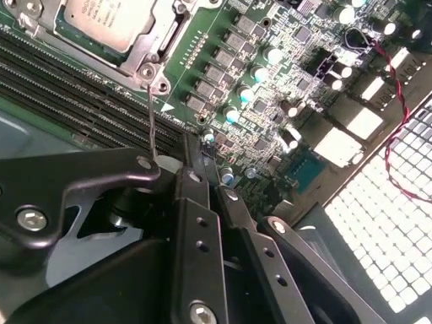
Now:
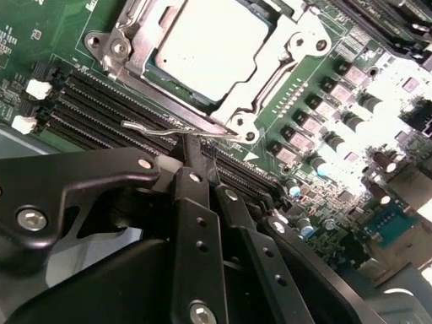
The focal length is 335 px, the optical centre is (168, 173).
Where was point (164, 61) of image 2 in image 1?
[72, 16]
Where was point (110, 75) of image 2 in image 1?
[27, 32]
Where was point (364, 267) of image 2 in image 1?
[282, 211]
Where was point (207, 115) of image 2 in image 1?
[118, 66]
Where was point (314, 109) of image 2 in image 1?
[215, 58]
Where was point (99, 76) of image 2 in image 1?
[20, 34]
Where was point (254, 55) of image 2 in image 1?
[151, 8]
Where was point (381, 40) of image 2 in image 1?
out of view
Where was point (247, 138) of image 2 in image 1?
[161, 90]
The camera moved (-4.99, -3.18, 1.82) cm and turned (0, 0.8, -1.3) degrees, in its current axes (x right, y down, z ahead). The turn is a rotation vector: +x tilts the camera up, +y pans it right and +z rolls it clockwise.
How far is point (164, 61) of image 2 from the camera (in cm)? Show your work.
In image 1: (72, 16)
Lens distortion: small
Corrected for the turn = (72, 16) rotated by (0, -0.8, 1.3) degrees = (71, 13)
Shift in x = 71 - 164 = -93 px
Pixels from centre = 71 - 168 = -97 px
Depth = (focal length × move right - pixels from centre × move ahead) / shift = (335 × (-4.99) - (-97) × 1.82) / (-93) = (-1671.65 - (-176.54)) / (-93) = -1495.11 / (-93) = 16.1 cm
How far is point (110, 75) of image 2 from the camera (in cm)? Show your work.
In image 1: (27, 32)
Lens distortion: small
Corrected for the turn = (27, 32) rotated by (0, -0.8, 1.3) degrees = (25, 28)
Shift in x = 25 - 110 = -85 px
Pixels from centre = 25 - 168 = -143 px
Depth = (focal length × move right - pixels from centre × move ahead) / shift = (335 × (-4.99) - (-143) × 1.82) / (-85) = (-1671.65 - (-260.26)) / (-85) = -1411.39 / (-85) = 16.6 cm
